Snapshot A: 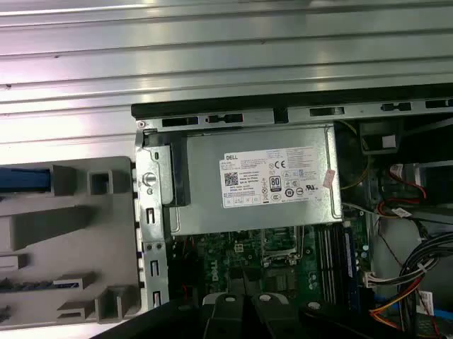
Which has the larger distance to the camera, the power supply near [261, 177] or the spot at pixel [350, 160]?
spot at pixel [350, 160]
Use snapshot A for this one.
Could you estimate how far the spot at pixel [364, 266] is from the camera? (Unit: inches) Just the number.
13.9
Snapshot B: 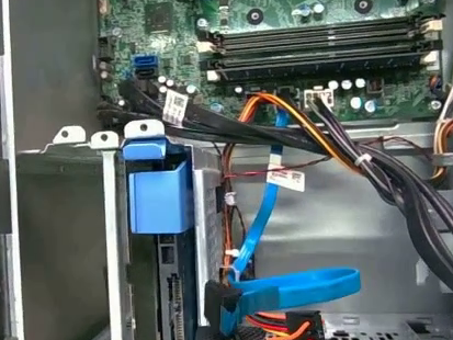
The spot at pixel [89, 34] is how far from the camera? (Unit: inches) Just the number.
12.2
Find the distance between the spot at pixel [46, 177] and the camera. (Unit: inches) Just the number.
9.7
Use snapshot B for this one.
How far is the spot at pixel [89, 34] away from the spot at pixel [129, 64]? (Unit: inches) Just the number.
1.4
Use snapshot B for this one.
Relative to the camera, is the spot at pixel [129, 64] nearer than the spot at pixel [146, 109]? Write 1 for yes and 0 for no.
0
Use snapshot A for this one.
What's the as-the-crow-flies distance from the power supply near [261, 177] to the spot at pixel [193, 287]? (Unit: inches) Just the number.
4.2
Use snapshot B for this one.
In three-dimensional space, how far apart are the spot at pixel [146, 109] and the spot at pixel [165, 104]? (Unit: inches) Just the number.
0.7
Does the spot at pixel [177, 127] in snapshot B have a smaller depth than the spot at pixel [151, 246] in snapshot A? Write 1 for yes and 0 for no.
0
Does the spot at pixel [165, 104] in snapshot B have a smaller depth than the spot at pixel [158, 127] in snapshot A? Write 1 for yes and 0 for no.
0
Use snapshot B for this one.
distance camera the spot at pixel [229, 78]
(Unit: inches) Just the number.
12.2
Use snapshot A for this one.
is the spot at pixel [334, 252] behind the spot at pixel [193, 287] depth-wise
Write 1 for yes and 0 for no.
1
